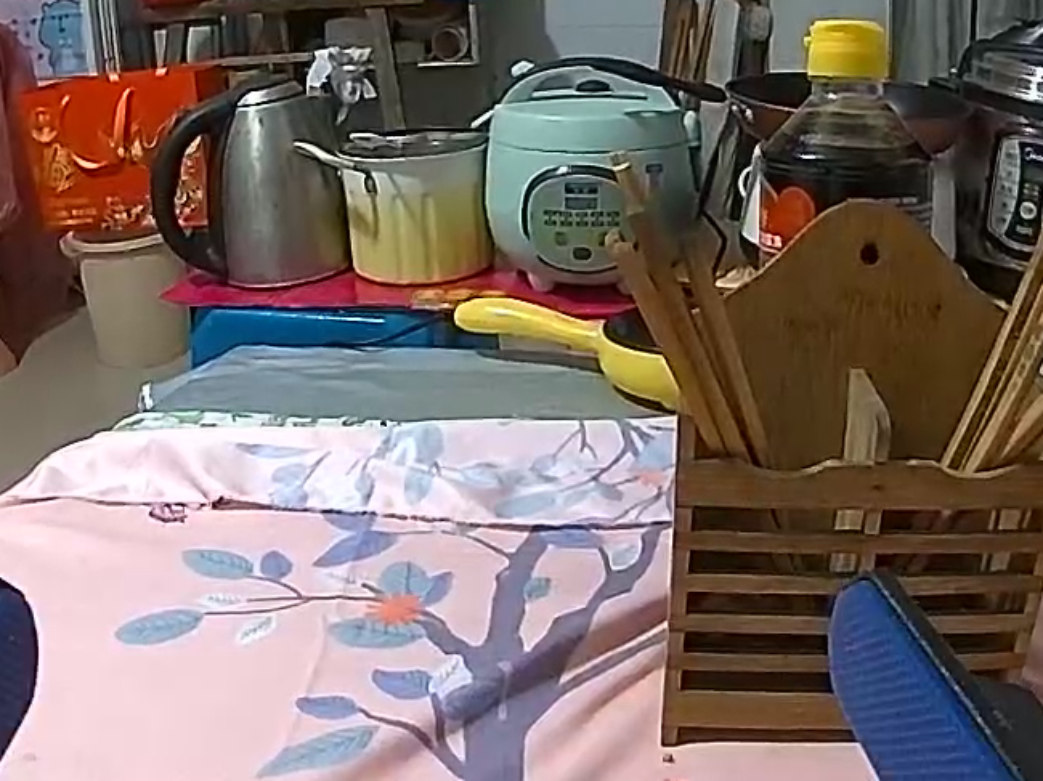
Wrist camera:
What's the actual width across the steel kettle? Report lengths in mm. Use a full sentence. Edge to edge, the steel kettle spans 208mm.
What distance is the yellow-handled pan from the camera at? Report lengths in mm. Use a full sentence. From where the picture was taken, the yellow-handled pan is about 830mm away.
